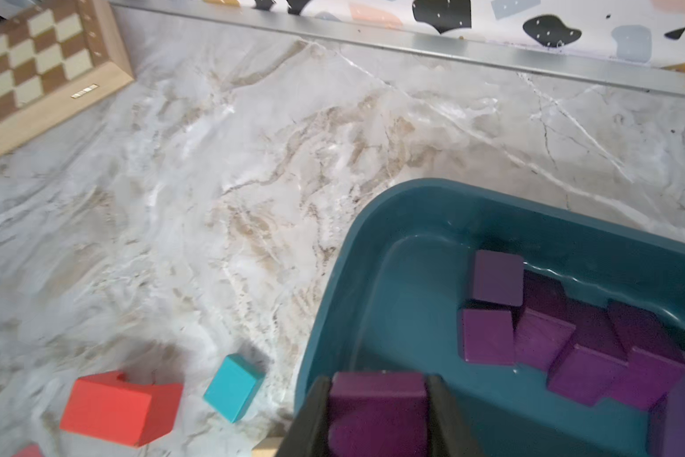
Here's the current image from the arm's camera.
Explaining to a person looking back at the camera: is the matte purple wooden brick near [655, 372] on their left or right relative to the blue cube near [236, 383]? left
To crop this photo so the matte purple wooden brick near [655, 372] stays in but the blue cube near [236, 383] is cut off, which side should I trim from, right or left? left
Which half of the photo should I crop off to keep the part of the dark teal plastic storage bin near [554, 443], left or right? left
